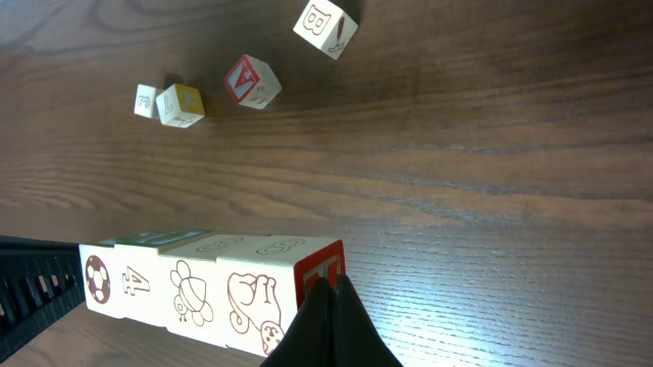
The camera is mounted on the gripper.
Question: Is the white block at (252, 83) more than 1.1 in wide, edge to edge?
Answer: yep

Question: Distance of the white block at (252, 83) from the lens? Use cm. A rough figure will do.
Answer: ~26 cm

